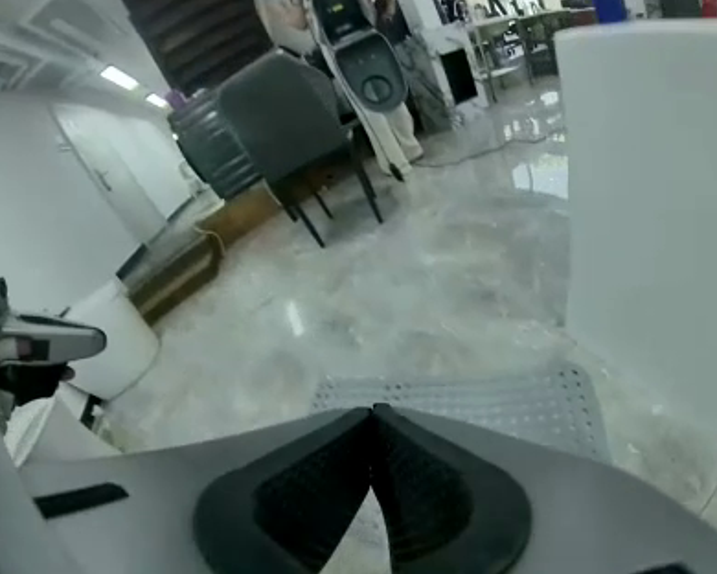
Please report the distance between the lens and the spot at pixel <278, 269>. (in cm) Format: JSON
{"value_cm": 140.8}
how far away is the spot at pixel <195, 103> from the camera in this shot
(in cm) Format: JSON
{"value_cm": 172.8}
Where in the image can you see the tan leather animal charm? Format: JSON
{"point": null}
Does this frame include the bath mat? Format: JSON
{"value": true}
